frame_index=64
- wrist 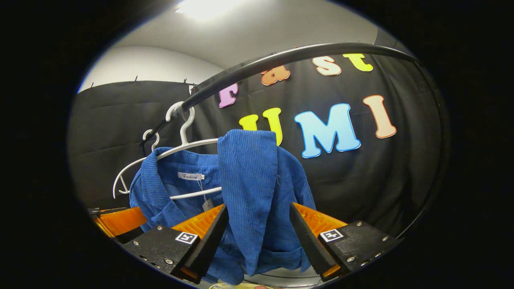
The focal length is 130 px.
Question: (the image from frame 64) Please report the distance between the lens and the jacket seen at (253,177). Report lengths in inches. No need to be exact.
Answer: 8 inches

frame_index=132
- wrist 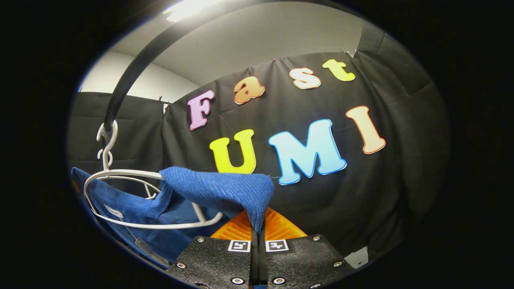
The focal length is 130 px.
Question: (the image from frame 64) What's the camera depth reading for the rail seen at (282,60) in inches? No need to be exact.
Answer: 4 inches

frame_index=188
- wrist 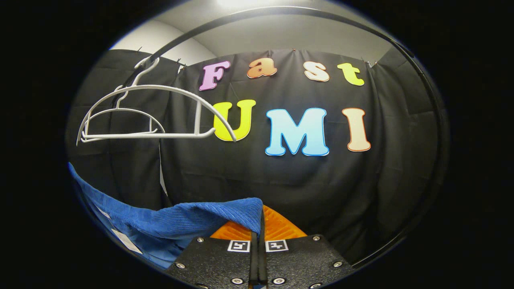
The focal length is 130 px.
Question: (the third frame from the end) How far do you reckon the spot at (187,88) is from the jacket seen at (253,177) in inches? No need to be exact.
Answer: 63 inches

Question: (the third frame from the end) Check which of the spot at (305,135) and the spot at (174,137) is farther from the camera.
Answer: the spot at (174,137)

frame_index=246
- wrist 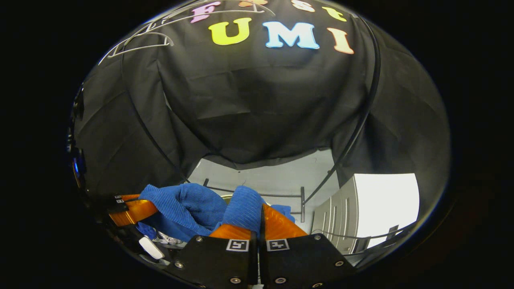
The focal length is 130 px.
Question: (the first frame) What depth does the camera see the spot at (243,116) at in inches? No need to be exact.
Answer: 38 inches

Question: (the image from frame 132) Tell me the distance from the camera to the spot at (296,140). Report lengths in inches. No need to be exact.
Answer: 27 inches

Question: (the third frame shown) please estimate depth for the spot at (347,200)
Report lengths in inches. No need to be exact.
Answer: 27 inches

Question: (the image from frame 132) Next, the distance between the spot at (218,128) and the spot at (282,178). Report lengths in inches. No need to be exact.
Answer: 22 inches

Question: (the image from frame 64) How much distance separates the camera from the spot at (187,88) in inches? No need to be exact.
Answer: 49 inches

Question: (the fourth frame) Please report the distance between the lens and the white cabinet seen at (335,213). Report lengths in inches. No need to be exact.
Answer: 19 inches

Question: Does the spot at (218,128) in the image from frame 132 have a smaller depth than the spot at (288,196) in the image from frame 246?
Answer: yes

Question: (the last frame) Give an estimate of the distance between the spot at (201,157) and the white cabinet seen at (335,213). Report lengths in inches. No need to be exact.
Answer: 56 inches

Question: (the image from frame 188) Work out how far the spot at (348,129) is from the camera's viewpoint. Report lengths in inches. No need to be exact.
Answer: 27 inches

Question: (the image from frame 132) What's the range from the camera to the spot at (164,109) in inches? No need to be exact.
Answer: 42 inches

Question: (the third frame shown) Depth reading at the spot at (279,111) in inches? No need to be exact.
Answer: 30 inches

